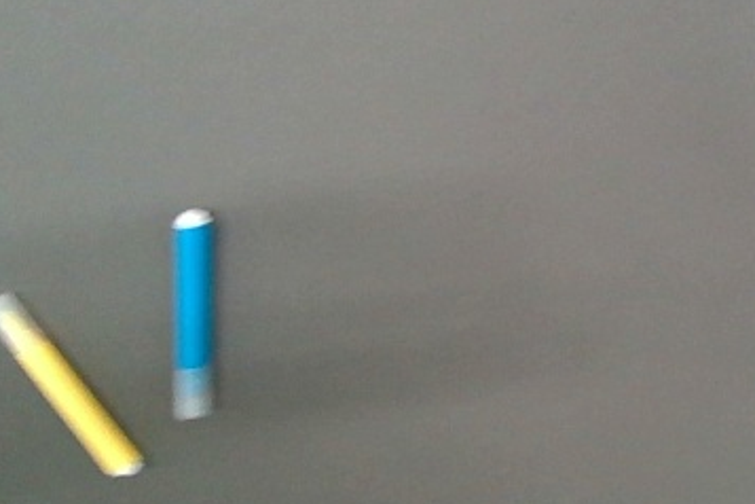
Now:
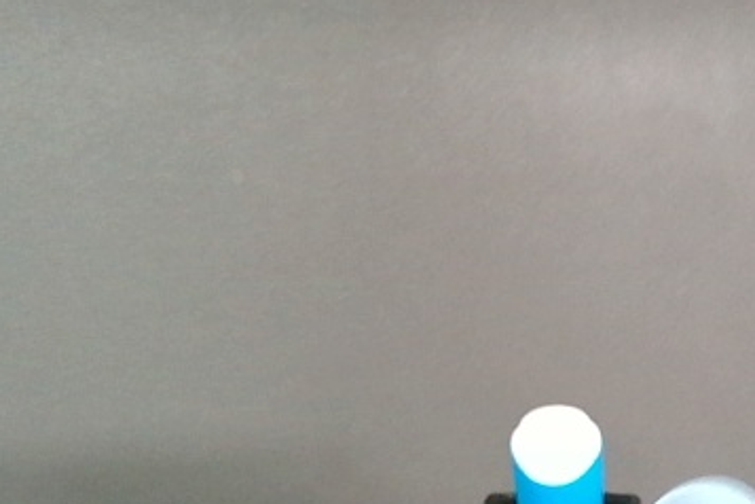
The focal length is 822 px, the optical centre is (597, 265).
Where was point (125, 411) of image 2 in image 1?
[544, 106]
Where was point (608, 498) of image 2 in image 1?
on the gripper
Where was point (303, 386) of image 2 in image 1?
[688, 71]
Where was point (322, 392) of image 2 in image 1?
[704, 75]
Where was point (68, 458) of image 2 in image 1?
[505, 149]
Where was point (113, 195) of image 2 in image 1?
out of view
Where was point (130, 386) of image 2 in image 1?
[545, 84]
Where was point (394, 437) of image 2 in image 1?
out of view
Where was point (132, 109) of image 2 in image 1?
out of view
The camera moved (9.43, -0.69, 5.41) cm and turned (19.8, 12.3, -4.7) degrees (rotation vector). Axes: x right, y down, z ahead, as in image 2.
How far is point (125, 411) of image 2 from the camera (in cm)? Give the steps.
In image 1: (544, 106)
Lens distortion: small
Without the rotation = (544, 106) rotated by (-19.8, -12.3, 4.7) degrees = (363, 382)
Parallax in x = 363 − 125 = 238 px
Pixels from centre = 363 − 597 = -234 px
Depth = (focal length × move right − pixels from centre × move ahead) / parallax = (822 × 9.43 − (-234) × 5.41) / 238 = (7751.46 − (-1265.94)) / 238 = 9017.4 / 238 = 37.9 cm
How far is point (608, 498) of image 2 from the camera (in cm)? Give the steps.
In image 1: it moves with the camera, so can't triangulate
Depth by eye ≈ 15.8 cm
